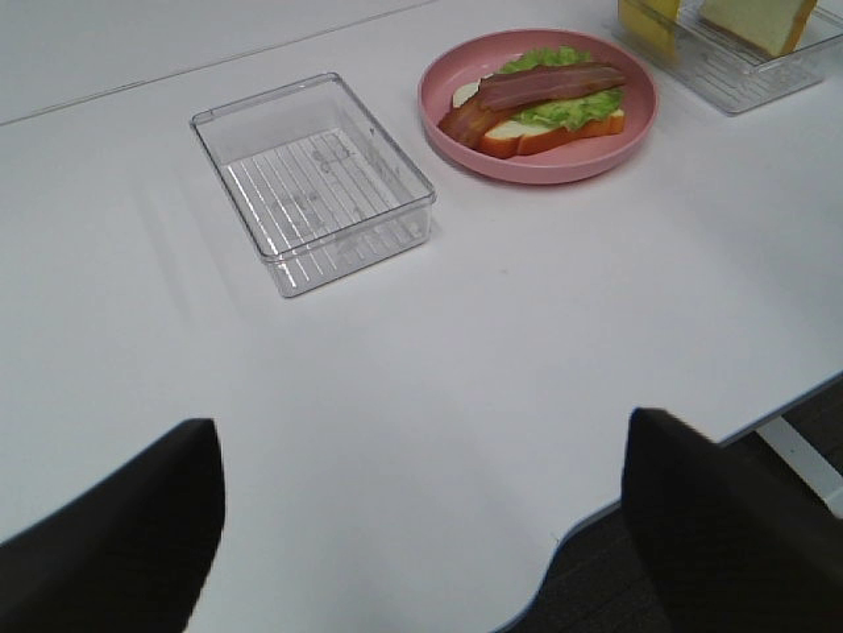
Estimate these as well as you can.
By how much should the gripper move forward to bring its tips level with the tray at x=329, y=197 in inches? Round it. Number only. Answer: 17
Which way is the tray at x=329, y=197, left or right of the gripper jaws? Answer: left
